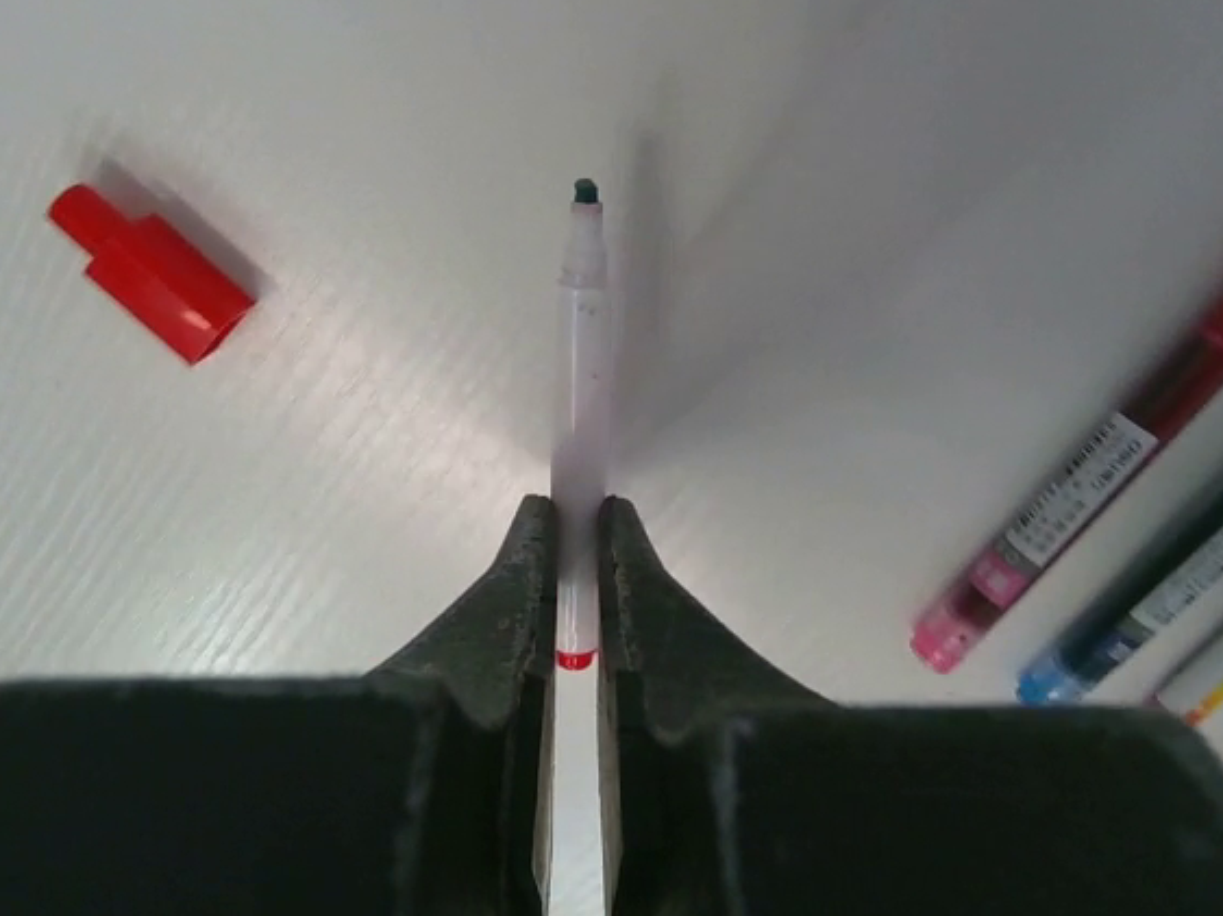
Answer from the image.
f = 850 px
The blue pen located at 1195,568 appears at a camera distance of 15.3cm.
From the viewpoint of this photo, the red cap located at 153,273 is 14.3cm away.
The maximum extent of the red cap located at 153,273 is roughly 3.4cm.
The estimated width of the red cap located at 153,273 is 1.5cm.
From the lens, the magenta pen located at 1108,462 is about 14.7cm away.
